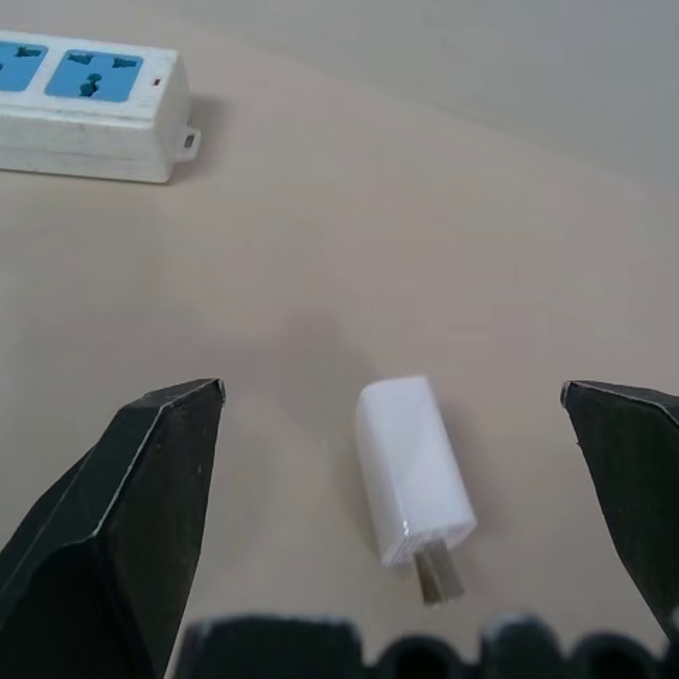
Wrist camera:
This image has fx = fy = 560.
How long is the white charger from one end to the other? About 2.7 in.
Jaw opening for the white charger? Around 1.2 in, I'd say.
Estimate the distance between the camera and the white charger. Roughly 6.7 in.
